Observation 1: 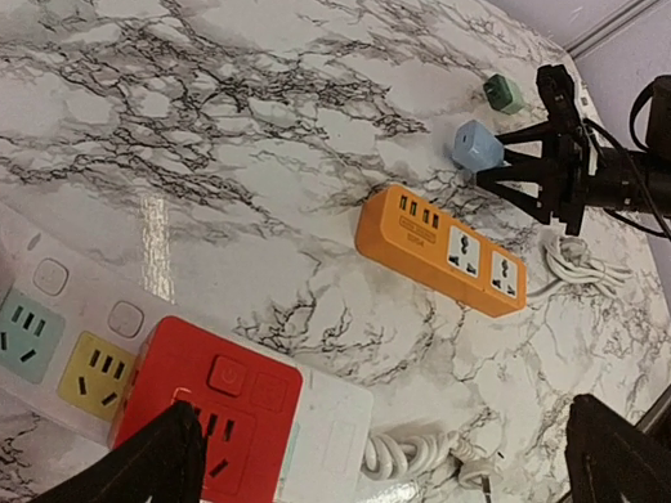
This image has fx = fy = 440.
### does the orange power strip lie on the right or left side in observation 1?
Right.

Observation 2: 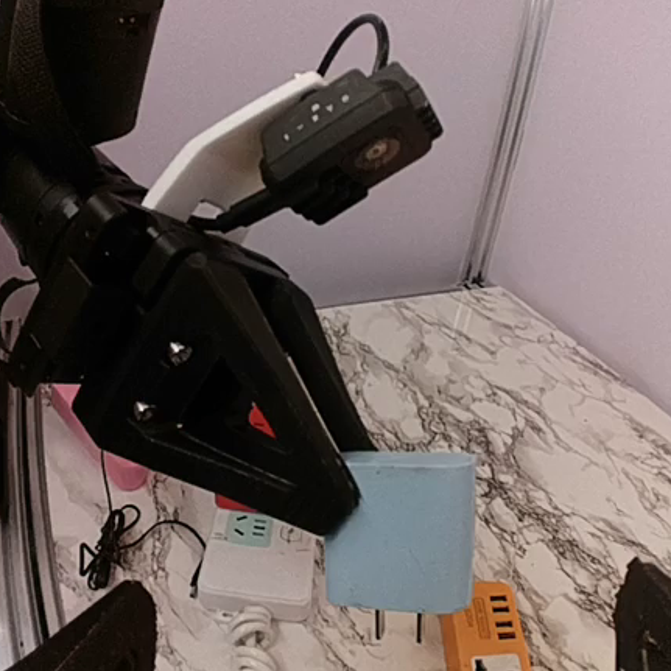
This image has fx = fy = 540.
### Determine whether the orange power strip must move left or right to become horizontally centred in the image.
Left.

